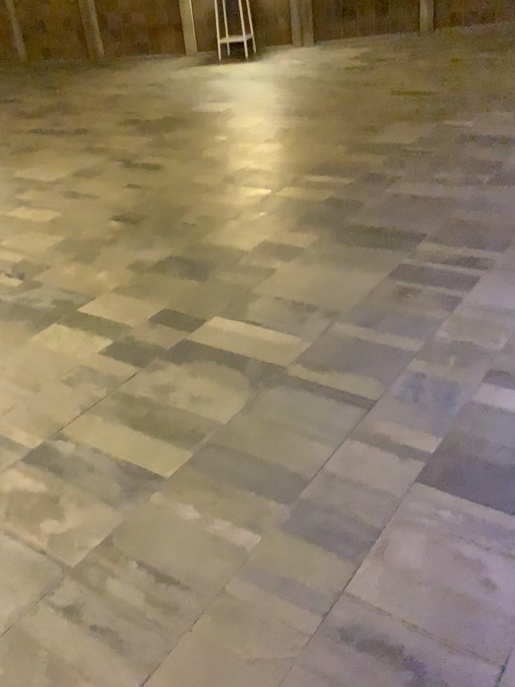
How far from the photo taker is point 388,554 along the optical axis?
2.12 metres

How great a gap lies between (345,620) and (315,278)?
214 centimetres

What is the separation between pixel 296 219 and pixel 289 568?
9.34ft

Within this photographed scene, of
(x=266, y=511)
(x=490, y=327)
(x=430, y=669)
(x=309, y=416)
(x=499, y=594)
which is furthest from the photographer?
(x=490, y=327)

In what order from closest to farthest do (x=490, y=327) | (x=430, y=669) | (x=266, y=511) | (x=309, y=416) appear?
(x=430, y=669) < (x=266, y=511) < (x=309, y=416) < (x=490, y=327)

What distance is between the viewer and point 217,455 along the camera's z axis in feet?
8.49

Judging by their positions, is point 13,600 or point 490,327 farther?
point 490,327

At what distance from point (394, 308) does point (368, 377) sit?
0.60 meters

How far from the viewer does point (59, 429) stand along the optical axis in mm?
2817

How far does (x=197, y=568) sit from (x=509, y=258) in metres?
2.45

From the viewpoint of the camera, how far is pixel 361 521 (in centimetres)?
225

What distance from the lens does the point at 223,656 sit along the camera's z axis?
1.88m

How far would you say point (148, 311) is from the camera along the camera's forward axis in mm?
3648

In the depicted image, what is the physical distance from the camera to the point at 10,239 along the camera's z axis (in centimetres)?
479

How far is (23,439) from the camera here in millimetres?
2784

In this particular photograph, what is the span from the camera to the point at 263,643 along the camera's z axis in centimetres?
191

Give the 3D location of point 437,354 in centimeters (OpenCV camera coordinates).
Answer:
(77, 4, 301)

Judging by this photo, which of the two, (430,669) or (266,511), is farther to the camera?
(266,511)

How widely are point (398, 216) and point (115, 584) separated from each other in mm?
3049

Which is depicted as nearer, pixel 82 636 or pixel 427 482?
pixel 82 636

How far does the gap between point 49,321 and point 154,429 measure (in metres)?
1.22

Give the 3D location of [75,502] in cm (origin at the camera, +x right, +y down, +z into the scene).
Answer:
(-63, 55, 244)

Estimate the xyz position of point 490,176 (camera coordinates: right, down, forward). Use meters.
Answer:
(1.60, -1.15, 4.80)
